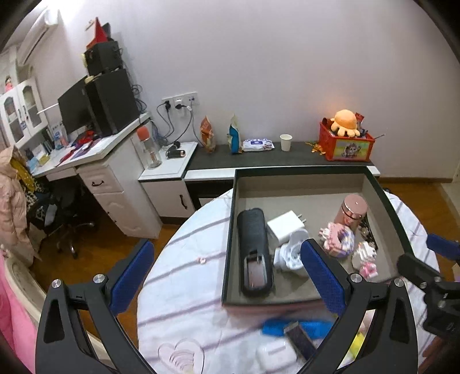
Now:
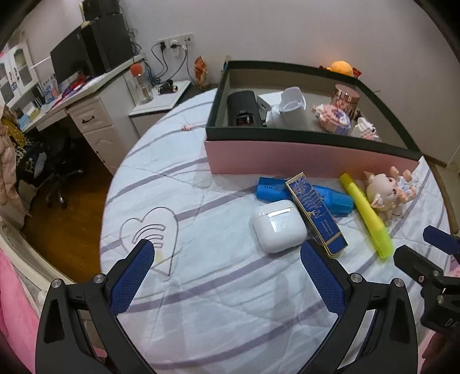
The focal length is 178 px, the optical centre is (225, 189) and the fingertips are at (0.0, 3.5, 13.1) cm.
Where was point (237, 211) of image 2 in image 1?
[246, 344]
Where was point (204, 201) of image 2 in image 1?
[222, 337]
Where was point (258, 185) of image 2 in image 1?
[264, 327]
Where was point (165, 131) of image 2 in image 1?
[181, 260]
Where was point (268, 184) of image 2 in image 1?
[272, 326]
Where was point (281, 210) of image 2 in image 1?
[278, 348]
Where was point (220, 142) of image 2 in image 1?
[234, 306]
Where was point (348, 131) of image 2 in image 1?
[349, 253]
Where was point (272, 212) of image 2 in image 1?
[272, 350]
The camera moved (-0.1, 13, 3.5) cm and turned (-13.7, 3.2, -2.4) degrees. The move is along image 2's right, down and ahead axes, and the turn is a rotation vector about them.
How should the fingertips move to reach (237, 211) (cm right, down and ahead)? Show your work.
In image 1: (246, 344)
Lens distortion: too large to triangulate
Depth ≈ 16.2 cm
Right of the camera = (x - centre x) × depth / focal length = (237 - 225) × 16.2 / 178 = 1.1 cm
Down from the camera = (y - centre y) × depth / focal length = (211 - 189) × 16.2 / 178 = 2.0 cm
Offset = (right, down, depth) - fingertips = (1.1, 2.0, 16.2) - (0.0, 3.5, 13.1) = (1.1, -1.5, 3.1) cm
Between the fingers? no
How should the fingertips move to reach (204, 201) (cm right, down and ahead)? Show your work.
In image 1: (222, 337)
Lens distortion: too large to triangulate
Depth ≈ 17.0 cm
Right of the camera = (x - centre x) × depth / focal length = (204 - 225) × 17.0 / 178 = -2.0 cm
Down from the camera = (y - centre y) × depth / focal length = (201 - 189) × 17.0 / 178 = 1.1 cm
Offset = (right, down, depth) - fingertips = (-2.0, 1.1, 17.0) - (0.0, 3.5, 13.1) = (-2.0, -2.4, 3.9) cm
Between the fingers? no
